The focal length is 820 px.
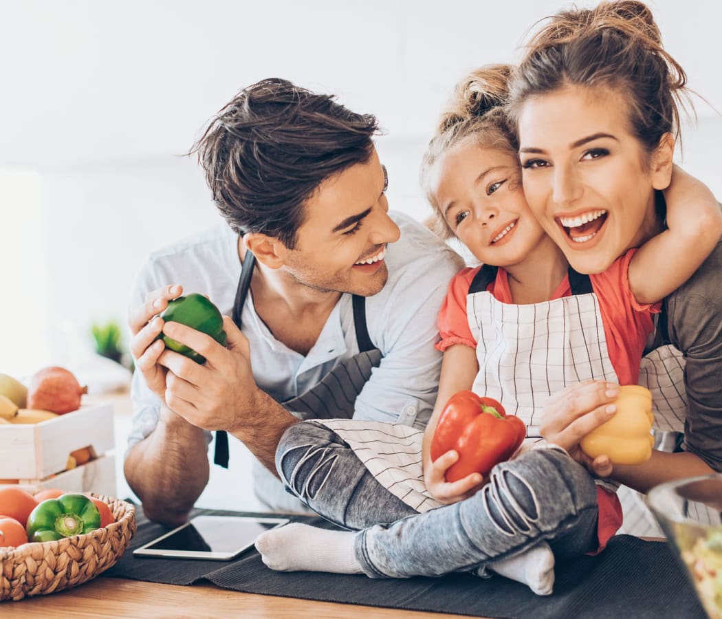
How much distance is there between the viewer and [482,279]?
1483 mm

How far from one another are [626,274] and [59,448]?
1.04m

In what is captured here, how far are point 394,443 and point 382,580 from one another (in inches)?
9.8

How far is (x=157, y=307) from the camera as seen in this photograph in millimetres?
1258

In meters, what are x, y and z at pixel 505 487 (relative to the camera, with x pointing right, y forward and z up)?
(0.17, 0.96, -0.21)

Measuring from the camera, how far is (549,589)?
3.34 ft

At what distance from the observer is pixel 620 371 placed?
1.33 m

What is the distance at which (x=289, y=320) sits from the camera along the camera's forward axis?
5.55ft

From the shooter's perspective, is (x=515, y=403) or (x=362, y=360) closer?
(x=515, y=403)

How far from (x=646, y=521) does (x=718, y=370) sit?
826mm

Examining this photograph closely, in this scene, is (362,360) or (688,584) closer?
(688,584)

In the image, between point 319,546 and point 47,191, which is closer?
point 319,546

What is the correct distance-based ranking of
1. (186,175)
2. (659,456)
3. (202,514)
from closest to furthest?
1. (659,456)
2. (202,514)
3. (186,175)

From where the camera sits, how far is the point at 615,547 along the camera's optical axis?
1.19m

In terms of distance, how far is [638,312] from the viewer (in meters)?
1.32

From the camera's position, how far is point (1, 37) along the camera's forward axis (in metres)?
2.95

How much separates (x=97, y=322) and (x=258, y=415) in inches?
99.0

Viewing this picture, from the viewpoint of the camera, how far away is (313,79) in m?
2.79

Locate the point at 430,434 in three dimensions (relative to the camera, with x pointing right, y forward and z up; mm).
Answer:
(110, 1299, -197)

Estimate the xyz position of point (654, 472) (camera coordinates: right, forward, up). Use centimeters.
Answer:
(46, 128, -25)

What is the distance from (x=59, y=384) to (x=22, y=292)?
2.51m

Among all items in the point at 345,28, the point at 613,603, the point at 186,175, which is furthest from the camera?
the point at 186,175

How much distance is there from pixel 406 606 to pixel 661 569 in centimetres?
35
